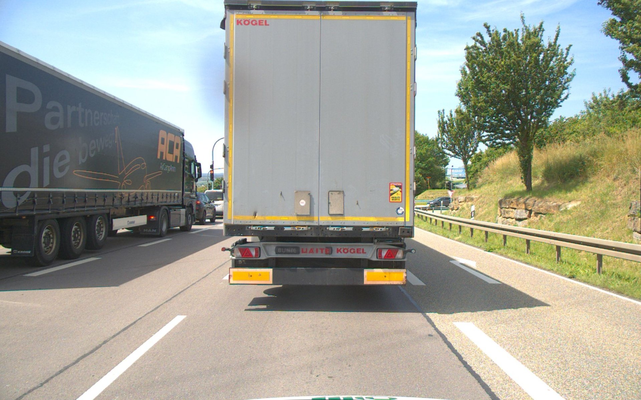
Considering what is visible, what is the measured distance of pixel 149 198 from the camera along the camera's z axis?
56.7 feet

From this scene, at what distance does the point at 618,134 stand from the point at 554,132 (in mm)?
7438

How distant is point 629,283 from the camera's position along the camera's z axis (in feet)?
31.5

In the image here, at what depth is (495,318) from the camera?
7096 millimetres

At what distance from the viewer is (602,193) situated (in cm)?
1910

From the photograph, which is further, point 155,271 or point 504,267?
point 504,267

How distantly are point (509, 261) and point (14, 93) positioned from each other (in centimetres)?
1149

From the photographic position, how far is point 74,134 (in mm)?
12121

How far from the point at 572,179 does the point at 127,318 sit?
20.8 meters

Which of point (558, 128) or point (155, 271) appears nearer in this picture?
point (155, 271)

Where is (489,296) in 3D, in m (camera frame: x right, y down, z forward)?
(2.61, 1.51, 8.58)

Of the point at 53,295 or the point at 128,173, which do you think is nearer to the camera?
the point at 53,295

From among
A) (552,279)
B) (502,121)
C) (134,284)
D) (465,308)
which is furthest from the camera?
(502,121)

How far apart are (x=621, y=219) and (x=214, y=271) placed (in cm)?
1199

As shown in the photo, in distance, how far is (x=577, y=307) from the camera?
7.81 meters

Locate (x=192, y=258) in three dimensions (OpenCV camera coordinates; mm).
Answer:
(-3244, 1442, 13103)

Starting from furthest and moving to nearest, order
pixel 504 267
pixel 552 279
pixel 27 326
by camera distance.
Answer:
1. pixel 504 267
2. pixel 552 279
3. pixel 27 326

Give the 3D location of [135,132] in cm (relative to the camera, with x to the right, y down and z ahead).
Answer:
(-562, -181, 1593)

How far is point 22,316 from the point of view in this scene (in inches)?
266

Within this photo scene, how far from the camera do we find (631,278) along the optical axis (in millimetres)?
10667

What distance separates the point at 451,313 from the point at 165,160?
1427cm

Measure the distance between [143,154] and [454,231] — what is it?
14.1 meters

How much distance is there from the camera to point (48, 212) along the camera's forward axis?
1101 cm
